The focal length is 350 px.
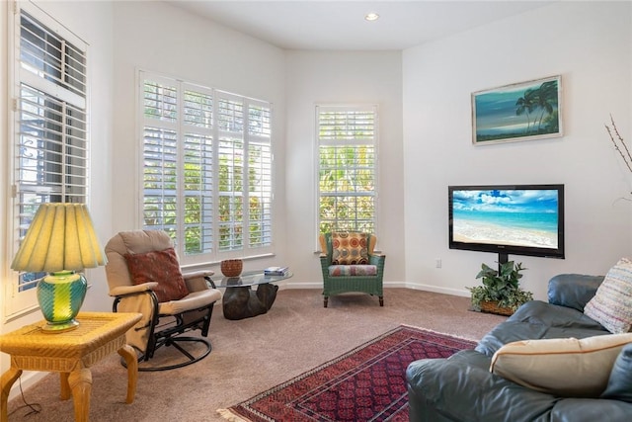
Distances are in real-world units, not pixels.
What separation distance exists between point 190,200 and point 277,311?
169cm

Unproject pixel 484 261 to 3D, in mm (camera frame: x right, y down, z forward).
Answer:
(2170, 649, 4531)

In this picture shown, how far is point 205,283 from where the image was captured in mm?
3299

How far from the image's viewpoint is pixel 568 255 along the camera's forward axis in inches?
154

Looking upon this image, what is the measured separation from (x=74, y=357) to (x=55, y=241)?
0.61 m

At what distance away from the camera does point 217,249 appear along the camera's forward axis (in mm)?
4473

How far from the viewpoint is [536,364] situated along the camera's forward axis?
1.08 meters

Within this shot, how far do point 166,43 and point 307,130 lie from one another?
7.05 feet

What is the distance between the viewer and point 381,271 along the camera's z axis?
4250 millimetres

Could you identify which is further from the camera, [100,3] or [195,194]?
[195,194]

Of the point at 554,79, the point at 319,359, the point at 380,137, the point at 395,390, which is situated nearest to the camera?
the point at 395,390

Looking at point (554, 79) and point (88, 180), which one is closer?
point (88, 180)

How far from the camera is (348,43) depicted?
5031mm

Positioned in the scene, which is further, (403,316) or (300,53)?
(300,53)

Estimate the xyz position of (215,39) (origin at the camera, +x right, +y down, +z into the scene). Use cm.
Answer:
(-128, -219, 449)

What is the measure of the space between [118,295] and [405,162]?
408cm

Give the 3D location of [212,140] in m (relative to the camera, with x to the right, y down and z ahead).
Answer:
(-1.31, -0.89, 4.46)

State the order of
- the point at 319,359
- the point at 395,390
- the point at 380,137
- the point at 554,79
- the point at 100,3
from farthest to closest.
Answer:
the point at 380,137 → the point at 554,79 → the point at 100,3 → the point at 319,359 → the point at 395,390

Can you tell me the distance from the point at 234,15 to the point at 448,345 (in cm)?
432

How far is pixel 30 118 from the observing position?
2.46 meters

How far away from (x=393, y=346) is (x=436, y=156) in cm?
292

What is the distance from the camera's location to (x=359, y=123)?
524 cm

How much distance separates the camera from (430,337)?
323 cm
